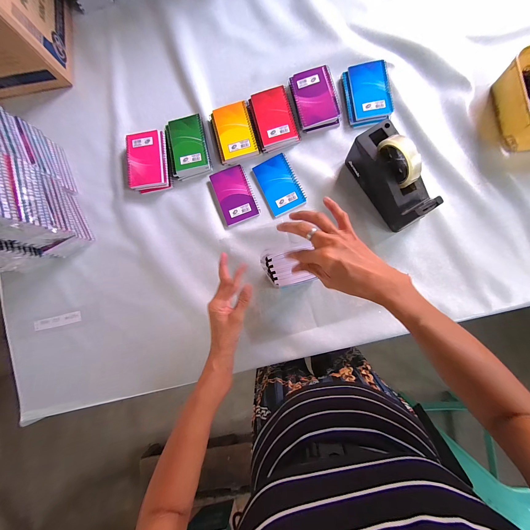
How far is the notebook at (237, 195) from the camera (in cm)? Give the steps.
Endpoints: (222, 170), (243, 221)
Actual size ≈ 13.0 cm
Apparent size = √((243 − 222)² + (221 − 170)²) = 55 px
Focal length ≈ 230 px
Depth = focal length × actual size / apparent size = 230 × 13.0 / 55 = 54.4 cm
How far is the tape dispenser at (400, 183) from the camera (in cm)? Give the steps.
Endpoints: (365, 131), (422, 217)
Actual size ≈ 20.8 cm
Apparent size = √((422 − 365)² + (217 − 131)²) = 103 px
Depth = focal length × actual size / apparent size = 230 × 20.8 / 103 = 46.4 cm
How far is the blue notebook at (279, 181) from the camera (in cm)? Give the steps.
Endpoints: (266, 160), (291, 210)
Actual size ≈ 13.2 cm
Apparent size = √((291 − 266)² + (210 − 160)²) = 56 px
Depth = focal length × actual size / apparent size = 230 × 13.2 / 56 = 54.2 cm
